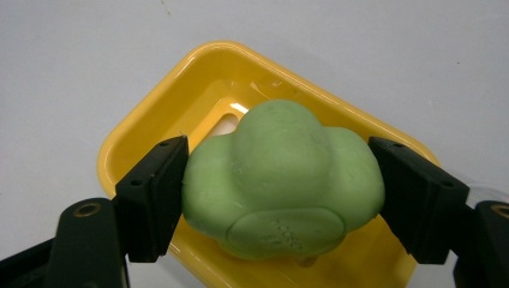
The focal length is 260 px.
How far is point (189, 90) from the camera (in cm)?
13.5
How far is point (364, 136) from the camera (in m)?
0.114
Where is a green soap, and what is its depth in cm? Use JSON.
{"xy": [282, 180], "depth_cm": 6.3}
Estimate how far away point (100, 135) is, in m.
0.157
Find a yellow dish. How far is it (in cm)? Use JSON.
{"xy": [149, 129], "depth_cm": 12.7}
